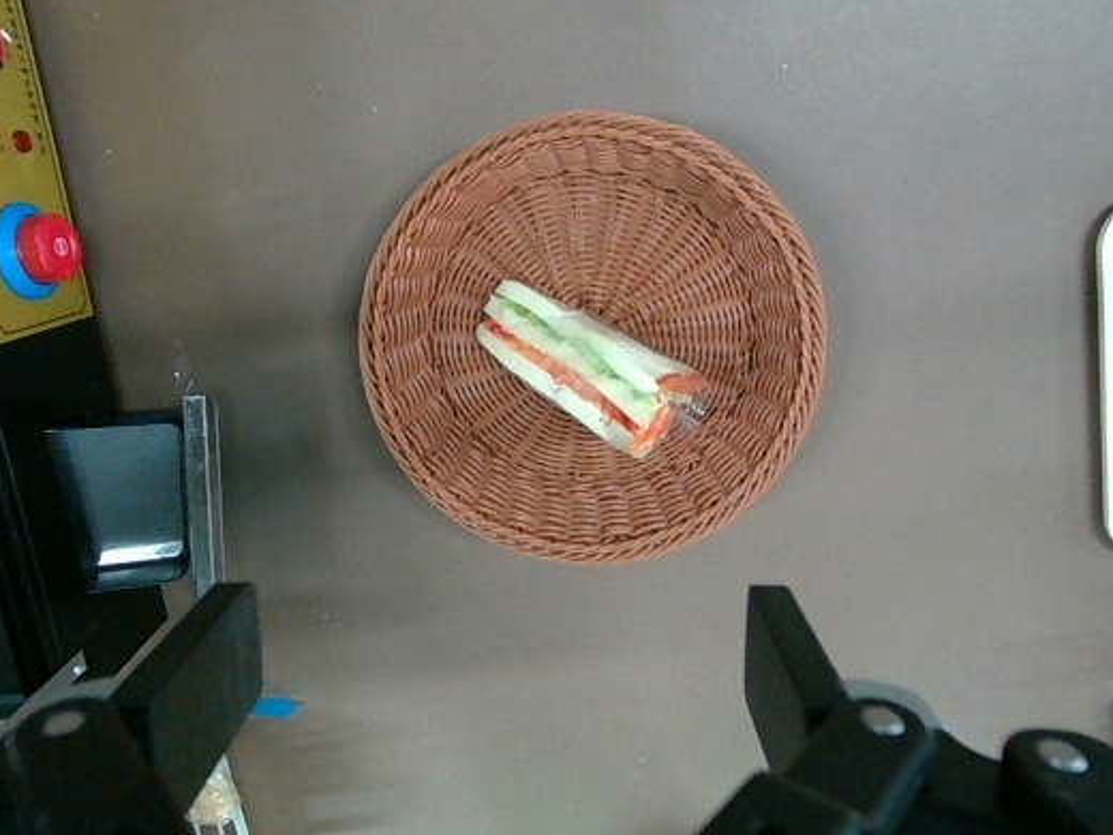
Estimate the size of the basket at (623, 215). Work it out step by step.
Actual size ≈ 29.0 cm
Edges: (360, 337), (825, 337)
Apparent size = 825 − 360 = 465 px
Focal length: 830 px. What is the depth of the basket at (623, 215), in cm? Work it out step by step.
Distance from the camera = focal length × actual size / apparent size = 830 × 29.0 / 465 = 51.8 cm
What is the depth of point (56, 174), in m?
0.54
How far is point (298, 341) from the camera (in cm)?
58.3
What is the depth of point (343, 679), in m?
0.65
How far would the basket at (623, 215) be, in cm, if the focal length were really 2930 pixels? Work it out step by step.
Distance from the camera = focal length × actual size / apparent size = 2930 × 29.0 / 465 = 182.7 cm
